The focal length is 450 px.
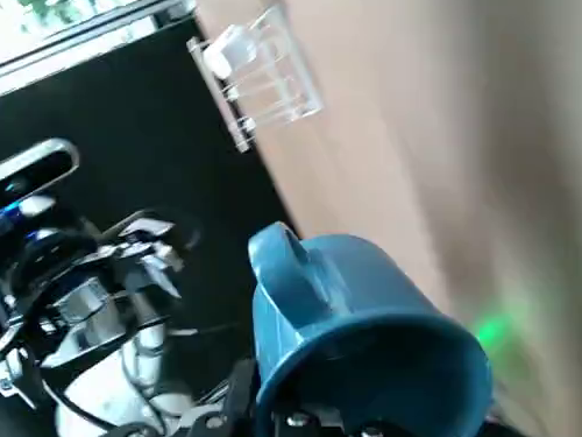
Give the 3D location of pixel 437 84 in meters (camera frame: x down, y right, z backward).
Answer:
(-0.187, 0.204, -0.626)

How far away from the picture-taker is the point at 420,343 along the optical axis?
0.17 m

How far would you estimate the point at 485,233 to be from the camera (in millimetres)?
698

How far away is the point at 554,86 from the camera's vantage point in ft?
1.58

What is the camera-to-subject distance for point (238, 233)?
58.91 inches

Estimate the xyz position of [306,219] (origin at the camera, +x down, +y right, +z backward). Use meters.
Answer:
(0.003, 0.047, -1.363)

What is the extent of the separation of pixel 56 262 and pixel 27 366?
0.08 meters

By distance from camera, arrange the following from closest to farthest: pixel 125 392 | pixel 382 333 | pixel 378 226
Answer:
pixel 382 333, pixel 125 392, pixel 378 226

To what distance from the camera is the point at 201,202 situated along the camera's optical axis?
1443 millimetres

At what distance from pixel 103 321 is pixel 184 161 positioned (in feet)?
3.62

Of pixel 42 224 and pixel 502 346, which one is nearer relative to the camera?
pixel 42 224

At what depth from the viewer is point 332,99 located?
884mm

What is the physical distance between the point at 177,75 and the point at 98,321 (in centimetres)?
116.6

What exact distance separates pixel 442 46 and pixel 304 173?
635 mm

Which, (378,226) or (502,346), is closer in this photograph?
(502,346)

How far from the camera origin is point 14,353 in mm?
323

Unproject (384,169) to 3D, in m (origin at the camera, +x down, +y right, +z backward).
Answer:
(-0.093, 0.177, -0.853)

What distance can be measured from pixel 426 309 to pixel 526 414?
0.91m

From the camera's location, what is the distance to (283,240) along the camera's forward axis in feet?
0.48

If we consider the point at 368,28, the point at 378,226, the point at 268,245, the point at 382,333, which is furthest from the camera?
the point at 378,226

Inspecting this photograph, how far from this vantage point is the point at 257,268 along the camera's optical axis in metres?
0.14

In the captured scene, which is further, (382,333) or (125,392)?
(125,392)

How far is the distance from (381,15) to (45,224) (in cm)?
53.2
